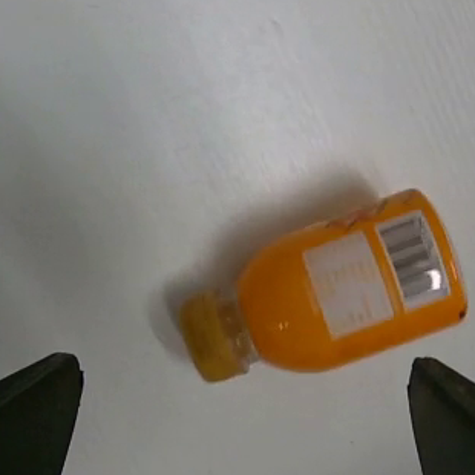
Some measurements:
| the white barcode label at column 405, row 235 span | 3.8 centimeters |
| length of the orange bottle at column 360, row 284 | 12.6 centimeters |
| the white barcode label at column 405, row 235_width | 2.1 centimeters |
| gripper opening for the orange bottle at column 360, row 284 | 6.0 centimeters |
